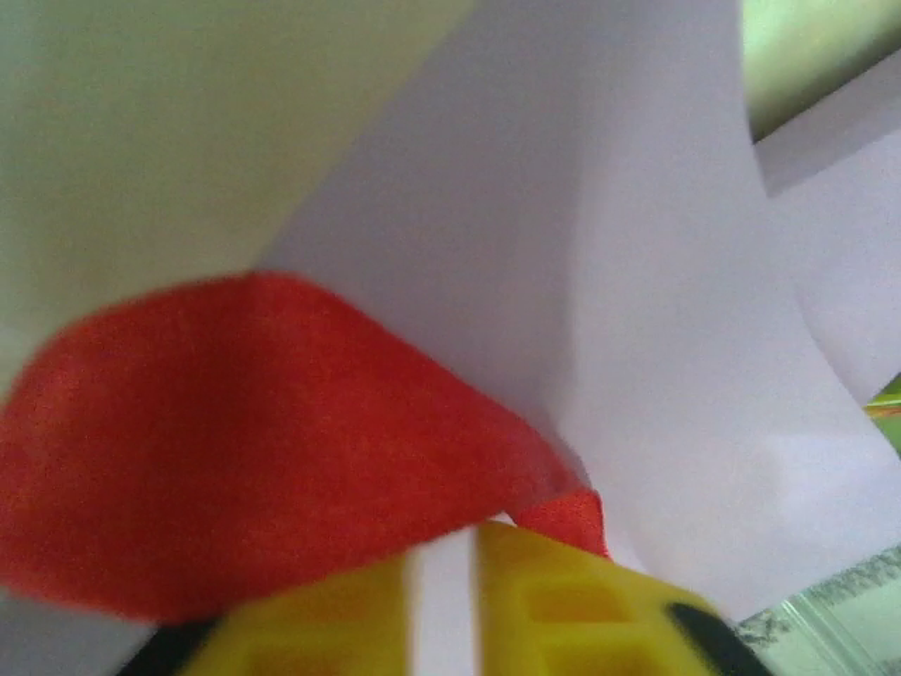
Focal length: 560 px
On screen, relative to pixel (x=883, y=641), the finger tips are higher.
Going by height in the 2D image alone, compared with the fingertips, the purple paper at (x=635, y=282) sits higher.
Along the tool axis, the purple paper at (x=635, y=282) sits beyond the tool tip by 2.4 cm.
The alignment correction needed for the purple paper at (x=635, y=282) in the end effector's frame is 3.3 cm to the right and 3.9 cm up.
